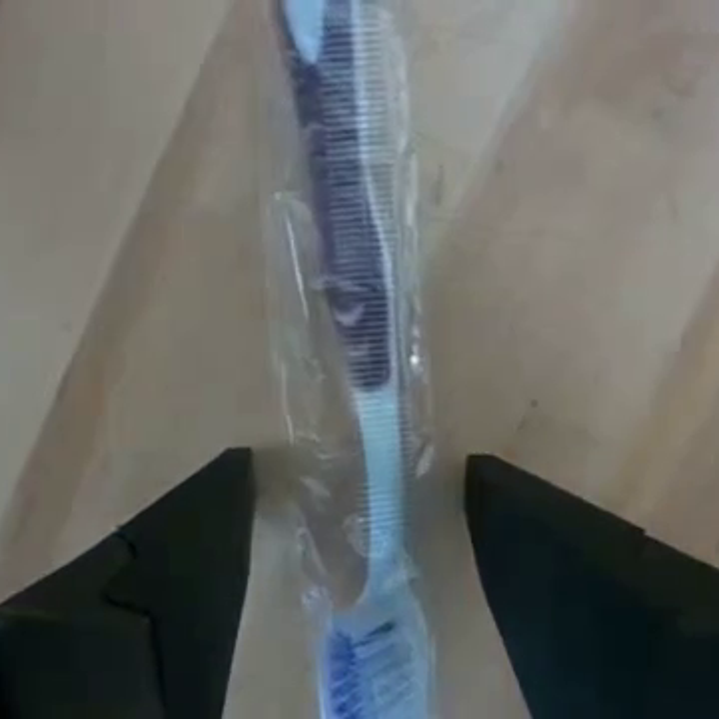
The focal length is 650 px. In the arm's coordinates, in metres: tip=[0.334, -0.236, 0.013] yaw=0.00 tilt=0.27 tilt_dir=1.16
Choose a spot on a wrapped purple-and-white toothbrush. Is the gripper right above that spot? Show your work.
Wrapped purple-and-white toothbrush: at (354, 300)
Spot straight below the gripper: (360, 478)
Gap right in the image ~ -0.002 m
Gap up in the image ~ 0.030 m
Image right, in the arm's axes = (cos(yaw), sin(yaw)) = (cos(0.00), sin(0.00)) = (1.000, 0.000)
Image up, in the arm's axes = (-sin(yaw), cos(yaw)) = (0.000, 1.000)
Move = gap right * image right + gap up * image up = -0.002 * (1.000, 0.000) + 0.030 * (0.000, 1.000) = (-0.002, 0.030) m
New position = tip + move = (0.334, -0.236) + (-0.002, 0.030) = (0.332, -0.206) m
Distance to move = sqrt((-0.002)**2 + 0.030**2) = 0.030 m
Lined up (within 0.02 m)? 0.030 >= 0.02, so no
